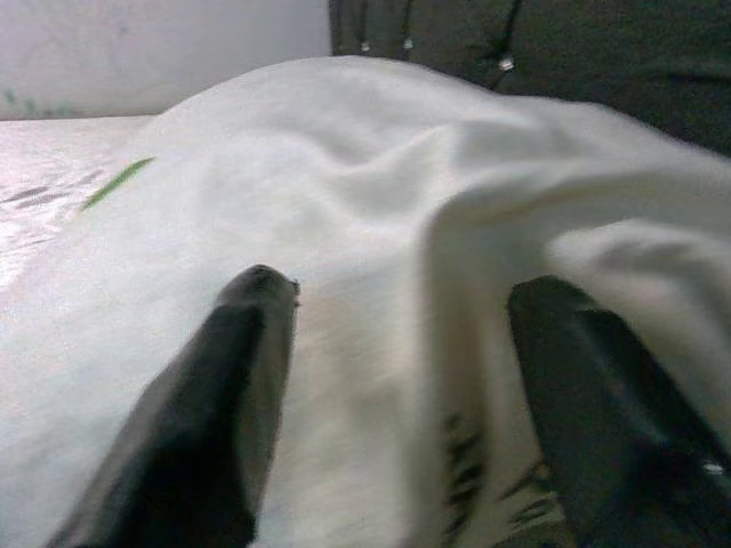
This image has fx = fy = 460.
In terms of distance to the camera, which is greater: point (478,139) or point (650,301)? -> It would be point (478,139).
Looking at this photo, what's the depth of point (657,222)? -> The depth is 120 mm.
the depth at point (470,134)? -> It's 137 mm away.
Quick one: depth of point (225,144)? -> It's 203 mm away.
